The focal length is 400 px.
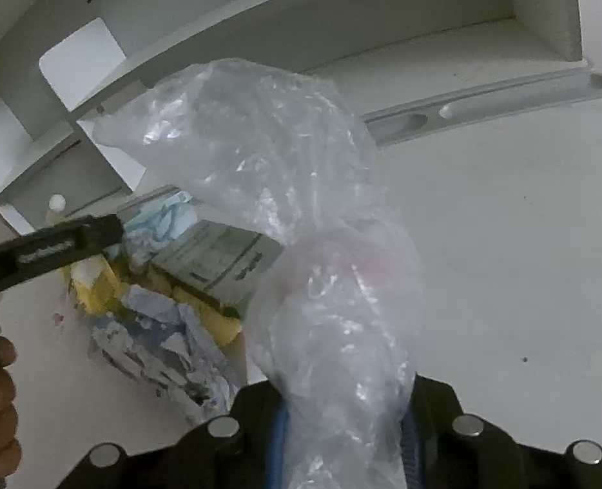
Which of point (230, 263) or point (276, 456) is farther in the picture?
point (230, 263)

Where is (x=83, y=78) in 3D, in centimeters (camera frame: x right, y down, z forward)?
(-25.0, -18.7, 36.9)

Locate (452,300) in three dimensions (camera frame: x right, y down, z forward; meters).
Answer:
(0.074, 0.027, 0.181)

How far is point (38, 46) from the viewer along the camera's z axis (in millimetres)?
421

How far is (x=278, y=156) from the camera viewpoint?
116 millimetres

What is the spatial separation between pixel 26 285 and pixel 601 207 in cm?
60.2

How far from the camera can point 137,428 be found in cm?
21.1

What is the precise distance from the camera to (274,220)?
11.1 centimetres

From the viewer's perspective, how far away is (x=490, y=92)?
0.28 metres

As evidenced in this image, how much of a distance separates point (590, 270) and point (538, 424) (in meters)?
0.08

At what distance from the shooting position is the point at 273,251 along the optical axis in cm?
23.8

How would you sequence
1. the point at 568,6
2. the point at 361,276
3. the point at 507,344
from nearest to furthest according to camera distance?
the point at 361,276, the point at 507,344, the point at 568,6

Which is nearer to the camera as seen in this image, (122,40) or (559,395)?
(559,395)

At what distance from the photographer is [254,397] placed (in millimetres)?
90

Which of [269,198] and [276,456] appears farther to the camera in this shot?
[269,198]

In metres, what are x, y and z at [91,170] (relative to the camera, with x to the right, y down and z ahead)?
(-0.257, -0.090, 0.425)

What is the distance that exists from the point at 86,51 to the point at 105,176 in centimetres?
15.7

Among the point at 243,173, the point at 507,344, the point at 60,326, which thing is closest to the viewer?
the point at 243,173

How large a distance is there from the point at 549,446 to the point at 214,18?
1.319 feet

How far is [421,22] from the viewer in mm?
391

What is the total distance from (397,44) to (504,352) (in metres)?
0.39

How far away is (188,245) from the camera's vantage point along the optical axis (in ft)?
0.91

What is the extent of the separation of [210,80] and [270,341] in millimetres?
87
